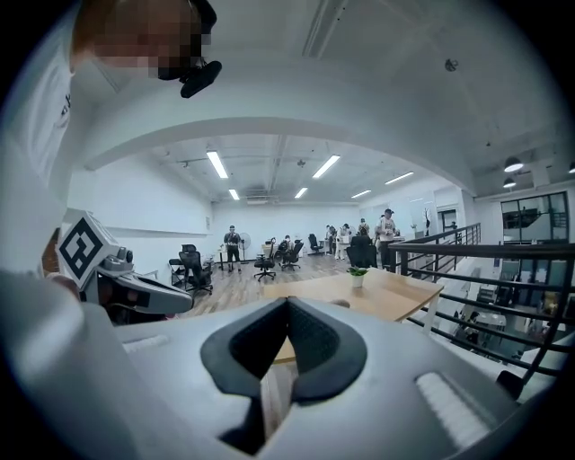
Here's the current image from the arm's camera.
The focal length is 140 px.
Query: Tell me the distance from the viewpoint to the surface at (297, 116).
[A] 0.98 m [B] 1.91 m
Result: A
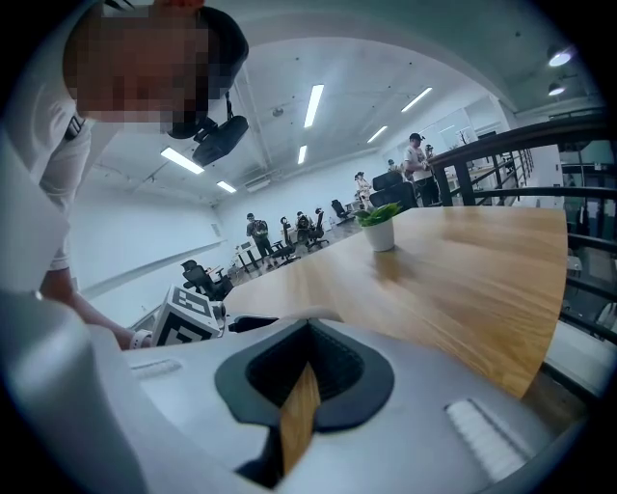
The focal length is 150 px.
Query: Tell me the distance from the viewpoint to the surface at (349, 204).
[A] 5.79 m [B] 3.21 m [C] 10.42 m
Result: A
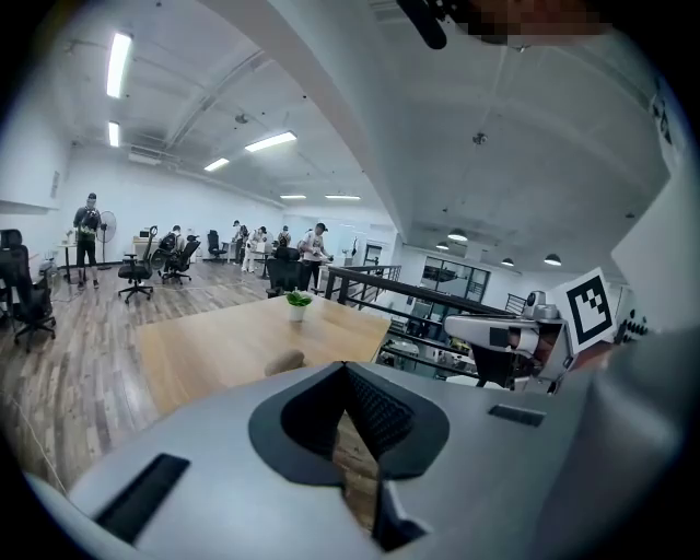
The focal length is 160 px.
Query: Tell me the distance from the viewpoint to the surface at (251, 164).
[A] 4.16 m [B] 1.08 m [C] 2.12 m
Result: A
